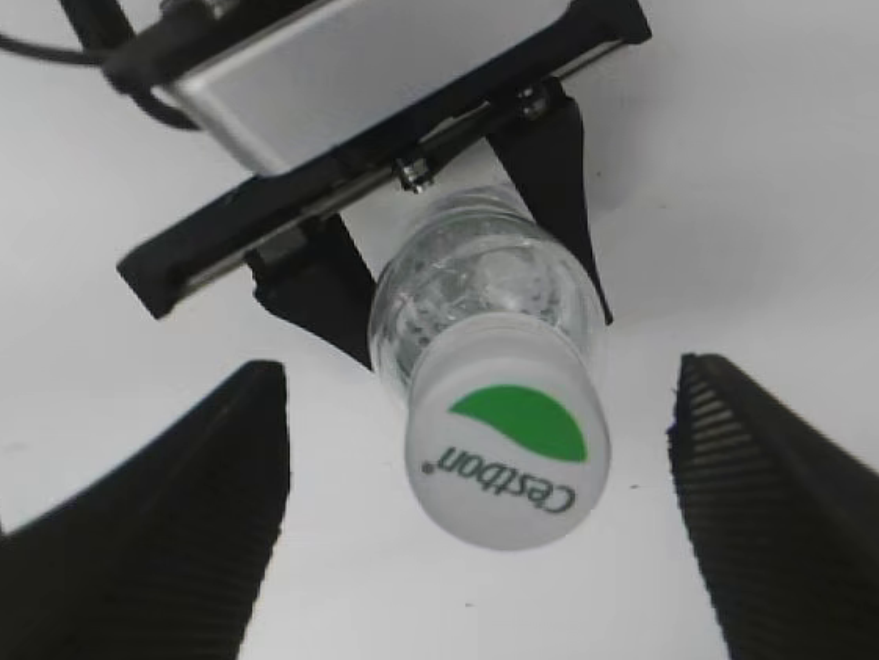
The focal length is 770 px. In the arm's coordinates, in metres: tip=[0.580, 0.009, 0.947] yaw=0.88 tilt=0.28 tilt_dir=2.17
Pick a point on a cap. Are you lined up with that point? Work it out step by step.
Cap: pixel (506, 453)
Going straight down, the gripper lands at: (486, 416)
Gap right in the picture: about 0.001 m
Gap up in the picture: about 0.000 m
Picture right, in the arm's axes = (cos(yaw), sin(yaw)) = (cos(0.88), sin(0.88)) = (0.637, 0.771)
Picture up, in the arm's axes = (-sin(yaw), cos(yaw)) = (-0.771, 0.637)
Move = gap right * picture right + gap up * picture up = 0.001 * (0.637, 0.771) + 0.000 * (-0.771, 0.637) = (0.001, 0.001) m
Goal = tip + move = (0.580, 0.009) + (0.001, 0.001) = (0.581, 0.010) m
Distance to move = sqrt(0.001^2 + 0.001^2) = 0.001 m
Lined up (within 0.02 m)? 0.001 < 0.02, so yes
